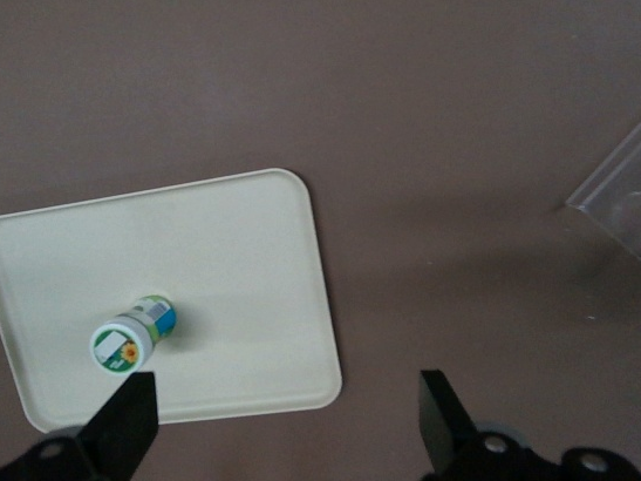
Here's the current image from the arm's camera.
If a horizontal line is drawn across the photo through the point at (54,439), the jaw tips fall above it.
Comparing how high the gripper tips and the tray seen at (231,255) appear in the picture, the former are lower.
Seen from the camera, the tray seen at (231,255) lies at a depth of 487 millimetres.
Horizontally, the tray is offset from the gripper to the left.
